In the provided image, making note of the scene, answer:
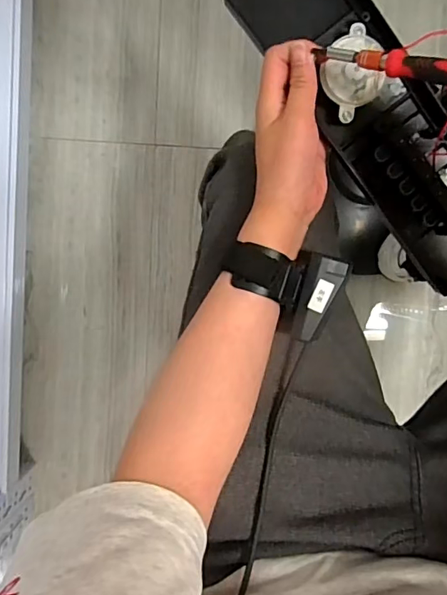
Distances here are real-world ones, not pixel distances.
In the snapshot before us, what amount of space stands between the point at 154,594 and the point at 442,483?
0.267 meters

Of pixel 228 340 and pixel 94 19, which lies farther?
pixel 94 19

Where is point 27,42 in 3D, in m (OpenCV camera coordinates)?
(-0.331, -0.433, 0.853)

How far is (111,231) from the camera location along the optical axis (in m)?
0.960

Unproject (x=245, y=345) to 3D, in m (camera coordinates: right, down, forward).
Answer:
(0.017, 0.036, 0.366)

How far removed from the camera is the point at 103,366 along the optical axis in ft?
3.176

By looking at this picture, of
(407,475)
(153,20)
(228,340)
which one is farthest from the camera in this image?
(153,20)

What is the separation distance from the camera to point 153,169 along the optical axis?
0.965 metres

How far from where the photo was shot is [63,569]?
0.281 m

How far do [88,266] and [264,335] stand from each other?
2.166 feet

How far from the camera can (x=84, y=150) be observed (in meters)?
0.962

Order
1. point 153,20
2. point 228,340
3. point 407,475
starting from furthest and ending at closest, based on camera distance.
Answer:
point 153,20 > point 407,475 > point 228,340

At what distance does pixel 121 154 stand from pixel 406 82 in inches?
26.82

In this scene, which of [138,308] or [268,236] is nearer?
[268,236]

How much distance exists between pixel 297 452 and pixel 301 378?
6.1cm

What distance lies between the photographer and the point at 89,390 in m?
0.968

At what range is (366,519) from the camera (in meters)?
0.390

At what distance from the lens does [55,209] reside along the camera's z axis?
958 millimetres

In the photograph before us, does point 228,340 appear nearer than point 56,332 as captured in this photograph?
Yes

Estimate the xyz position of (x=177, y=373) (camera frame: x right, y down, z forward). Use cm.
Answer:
(-3.2, 5.5, 35.9)

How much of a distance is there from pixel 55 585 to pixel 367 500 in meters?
0.246

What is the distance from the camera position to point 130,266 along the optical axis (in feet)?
3.161

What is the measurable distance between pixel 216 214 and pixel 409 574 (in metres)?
0.322
